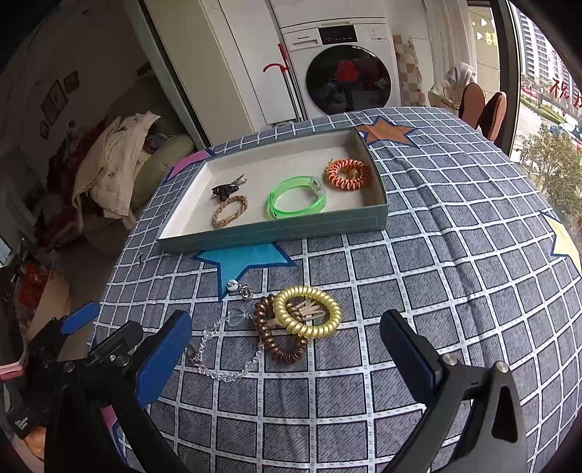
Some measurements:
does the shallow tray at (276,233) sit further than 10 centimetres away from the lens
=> yes
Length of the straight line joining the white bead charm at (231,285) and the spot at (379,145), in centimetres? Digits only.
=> 32.1
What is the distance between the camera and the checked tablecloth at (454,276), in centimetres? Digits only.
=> 16.6
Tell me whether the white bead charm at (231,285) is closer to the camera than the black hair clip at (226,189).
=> yes
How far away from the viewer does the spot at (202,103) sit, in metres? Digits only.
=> 0.910
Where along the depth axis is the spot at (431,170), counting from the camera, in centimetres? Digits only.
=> 26.3
